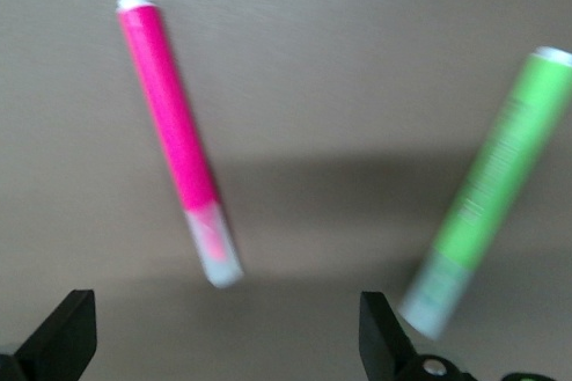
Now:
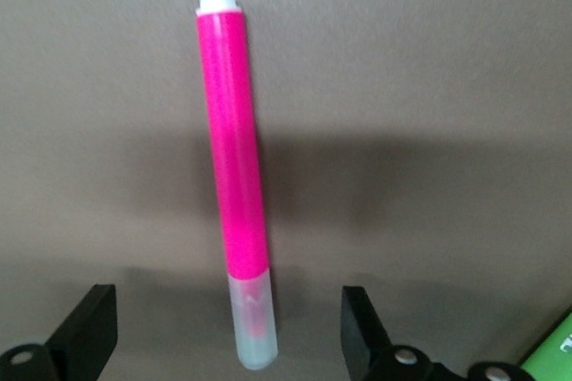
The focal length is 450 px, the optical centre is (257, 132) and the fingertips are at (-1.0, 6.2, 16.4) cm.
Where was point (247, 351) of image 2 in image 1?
[212, 272]
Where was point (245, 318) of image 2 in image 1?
[205, 244]
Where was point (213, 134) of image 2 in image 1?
[150, 101]
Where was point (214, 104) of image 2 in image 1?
[142, 80]
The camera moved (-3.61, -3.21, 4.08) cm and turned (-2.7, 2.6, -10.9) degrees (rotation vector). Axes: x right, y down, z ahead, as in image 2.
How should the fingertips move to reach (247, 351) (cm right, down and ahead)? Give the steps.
In image 1: (212, 272)
Lens distortion: small
Without the rotation = (212, 272) rotated by (2.7, -2.6, 10.9) degrees = (169, 237)
Parallax in y = 237 − 351 = -114 px
Pixels from centre = 237 − 132 = 105 px
Depth = (focal length × move down − pixels from centre × move ahead) ÷ parallax = (450 × (-3.21) − 105 × 4.08) ÷ (-114) = (-1444.5 − 428.4) ÷ (-114) = -1872.9 ÷ (-114) = 16.4 cm
Right of the camera = (x − centre x) × depth ÷ focal length = (247 − 257) × 16.4 ÷ 450 = -0.4 cm
Down from the camera = (y − centre y) × depth ÷ focal length = (351 − 132) × 16.4 ÷ 450 = 8.0 cm
Offset = (right, down, depth) − fingertips = (-0.4, 8.0, 16.4) − (-1.0, 6.2, 16.4) = (0.6, 1.8, 0.0) cm
Between the fingers? no
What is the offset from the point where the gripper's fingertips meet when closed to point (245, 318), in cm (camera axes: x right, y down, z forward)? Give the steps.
In image 1: (205, 244)
Lens distortion: small
Without the rotation = (205, 244) rotated by (2.7, -2.6, 10.9) degrees = (167, 209)
Parallax in y = 209 − 318 = -109 px
Pixels from centre = 209 − 132 = 77 px
Depth = (focal length × move down − pixels from centre × move ahead) ÷ parallax = (450 × (-3.21) − 77 × 4.08) ÷ (-109) = (-1444.5 − 314.16) ÷ (-109) = -1758.66 ÷ (-109) = 16.1 cm
Right of the camera = (x − centre x) × depth ÷ focal length = (245 − 257) × 16.1 ÷ 450 = -0.4 cm
Down from the camera = (y − centre y) × depth ÷ focal length = (318 − 132) × 16.1 ÷ 450 = 6.7 cm
Offset = (right, down, depth) − fingertips = (-0.4, 6.7, 16.1) − (-1.0, 6.2, 16.4) = (0.6, 0.5, -0.3) cm
Between the fingers? yes
